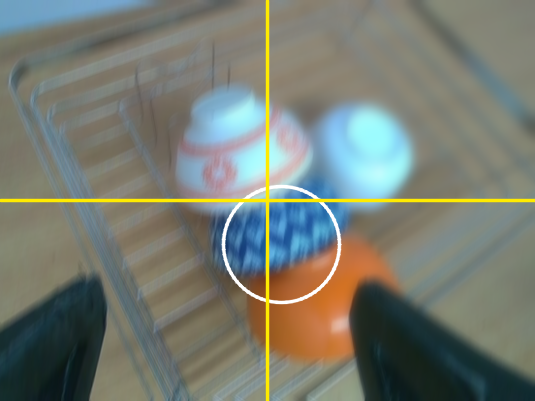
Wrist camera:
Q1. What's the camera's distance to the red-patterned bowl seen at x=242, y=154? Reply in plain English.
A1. The depth at the red-patterned bowl seen at x=242, y=154 is 261 millimeters.

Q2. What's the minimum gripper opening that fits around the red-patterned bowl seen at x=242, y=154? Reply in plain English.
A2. The width of the red-patterned bowl seen at x=242, y=154 is 102 millimeters.

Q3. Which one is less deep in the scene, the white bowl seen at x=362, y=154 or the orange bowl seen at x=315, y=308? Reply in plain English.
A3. Comparing the white bowl seen at x=362, y=154 and the orange bowl seen at x=315, y=308, the smaller distance from the camera belongs to the orange bowl.

